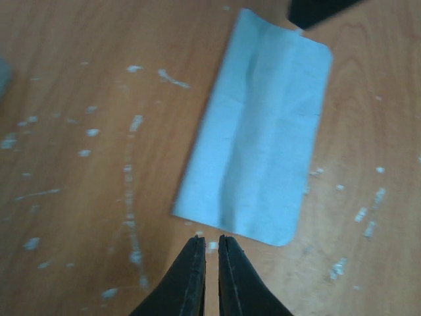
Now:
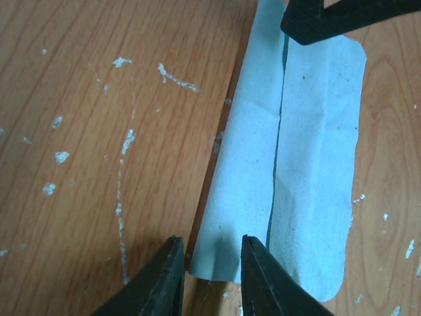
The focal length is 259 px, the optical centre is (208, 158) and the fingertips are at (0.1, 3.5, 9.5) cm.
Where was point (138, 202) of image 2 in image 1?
[141, 164]
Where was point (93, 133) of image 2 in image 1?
[113, 117]
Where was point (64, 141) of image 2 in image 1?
[95, 122]
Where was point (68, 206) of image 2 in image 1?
[95, 165]
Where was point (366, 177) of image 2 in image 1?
[324, 154]
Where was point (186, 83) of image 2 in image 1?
[180, 82]
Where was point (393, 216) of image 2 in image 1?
[346, 188]
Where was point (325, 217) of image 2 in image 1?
[283, 183]
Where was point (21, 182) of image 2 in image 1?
[66, 149]
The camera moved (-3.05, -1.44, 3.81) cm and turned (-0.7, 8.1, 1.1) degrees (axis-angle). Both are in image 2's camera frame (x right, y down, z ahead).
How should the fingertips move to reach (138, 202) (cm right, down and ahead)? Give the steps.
Same point in image 1: (141, 164)
Lens distortion: small
Without the rotation = (141, 164) rotated by (0.7, -8.1, -1.1) degrees = (100, 163)
Shift in y = 163 - 202 = -39 px
Pixels from centre = 163 - 158 = 5 px
Depth = (focal length * move down - pixels from centre * move ahead) / shift = (259 * (-1.44) - 5 * 3.81) / (-39) = (-372.96 - 19.05) / (-39) = -392.01 / (-39) = 10.1 cm
Right of the camera = (x - centre x) * depth / focal length = (138 - 208) * 10.1 / 259 = -2.7 cm
Down from the camera = (y - centre y) * depth / focal length = (202 - 158) * 10.1 / 259 = 1.7 cm
Offset = (right, down, depth) - fingertips = (-2.7, 1.7, 10.1) - (0.1, 3.5, 9.5) = (-2.8, -1.8, 0.6) cm
Would closing now pinch that exact spot? maybe
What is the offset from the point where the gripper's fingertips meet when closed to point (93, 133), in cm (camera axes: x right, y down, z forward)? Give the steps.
Same point in image 1: (113, 117)
Lens distortion: small
Without the rotation = (113, 117) rotated by (0.7, -8.1, -1.1) degrees = (68, 113)
Shift in x = 68 - 93 = -25 px
Pixels from centre = 68 - 208 = -140 px
Depth = (focal length * move right - pixels from centre * move ahead) / shift = (259 * (-3.05) - (-140) * 3.81) / (-25) = (-789.95 - (-533.4)) / (-25) = -256.55 / (-25) = 10.3 cm
Right of the camera = (x - centre x) * depth / focal length = (93 - 208) * 10.3 / 259 = -4.6 cm
Down from the camera = (y - centre y) * depth / focal length = (133 - 158) * 10.3 / 259 = -1.0 cm
Offset = (right, down, depth) - fingertips = (-4.6, -1.0, 10.3) - (0.1, 3.5, 9.5) = (-4.7, -4.5, 0.8) cm
Would closing now pinch that exact spot? no
